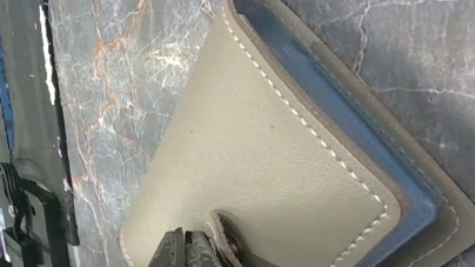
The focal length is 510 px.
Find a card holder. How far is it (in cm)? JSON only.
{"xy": [287, 159], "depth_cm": 11.2}
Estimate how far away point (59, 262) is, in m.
0.288
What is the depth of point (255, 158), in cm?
12.0
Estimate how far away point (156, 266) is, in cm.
11.2
